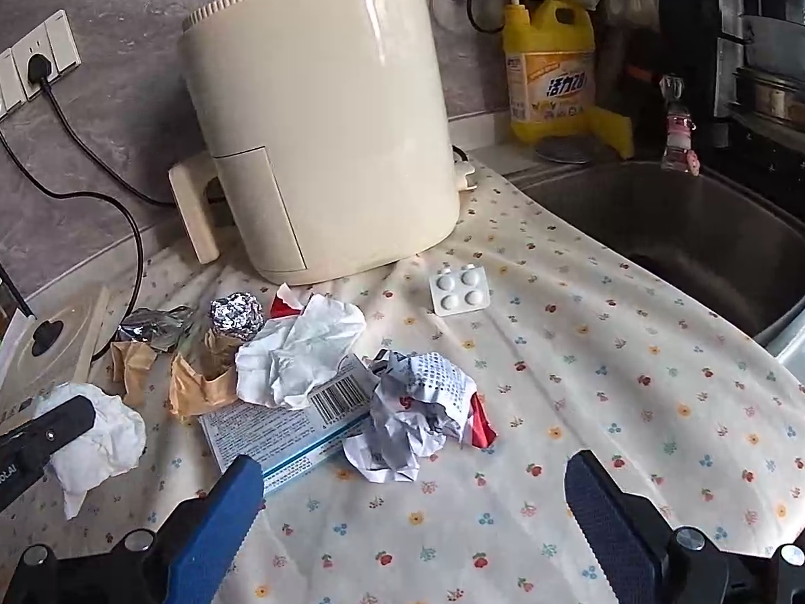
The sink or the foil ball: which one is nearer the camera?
the foil ball
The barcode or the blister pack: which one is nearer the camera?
the barcode
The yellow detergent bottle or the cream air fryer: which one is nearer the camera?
the cream air fryer
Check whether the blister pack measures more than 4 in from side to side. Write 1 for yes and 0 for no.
0
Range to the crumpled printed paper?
7.4 in
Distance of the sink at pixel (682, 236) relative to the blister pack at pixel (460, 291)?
16.2 in
